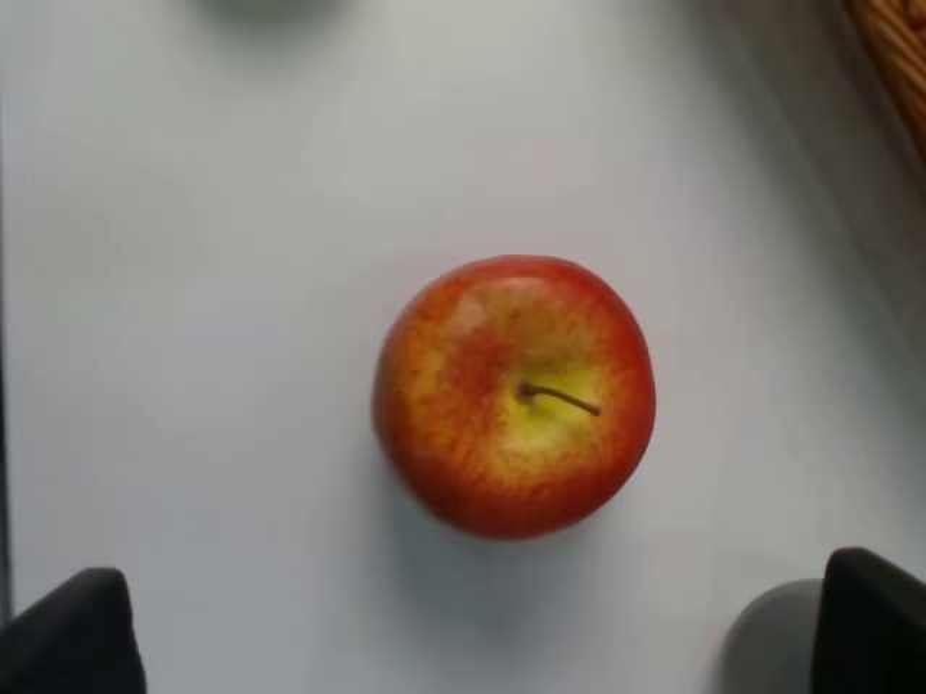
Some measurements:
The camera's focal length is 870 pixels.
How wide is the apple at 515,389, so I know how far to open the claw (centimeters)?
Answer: approx. 7 centimeters
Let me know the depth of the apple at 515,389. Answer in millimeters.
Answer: approx. 227 millimeters
